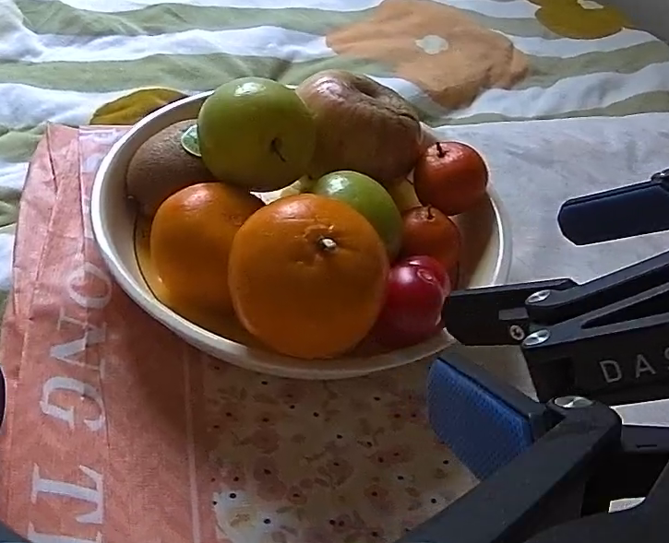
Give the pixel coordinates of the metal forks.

metal forks not visible

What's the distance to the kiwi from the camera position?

31.8 cm

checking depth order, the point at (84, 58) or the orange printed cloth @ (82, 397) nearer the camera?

the orange printed cloth @ (82, 397)

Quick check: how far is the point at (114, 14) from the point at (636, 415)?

83.6 cm

